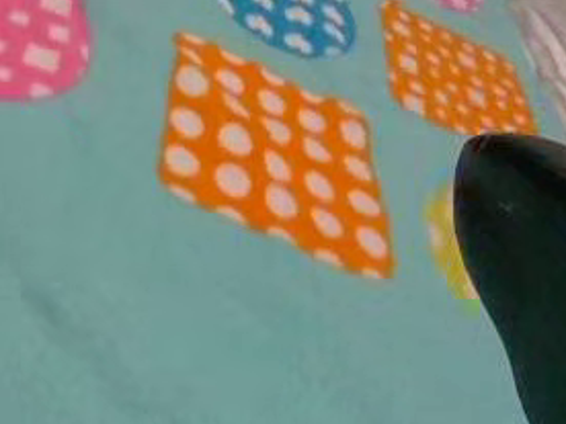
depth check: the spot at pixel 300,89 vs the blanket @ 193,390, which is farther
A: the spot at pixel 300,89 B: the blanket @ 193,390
A

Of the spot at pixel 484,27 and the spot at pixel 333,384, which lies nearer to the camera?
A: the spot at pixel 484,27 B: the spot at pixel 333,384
B

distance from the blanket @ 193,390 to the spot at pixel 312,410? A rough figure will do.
0.06 metres

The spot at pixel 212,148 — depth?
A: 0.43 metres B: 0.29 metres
A

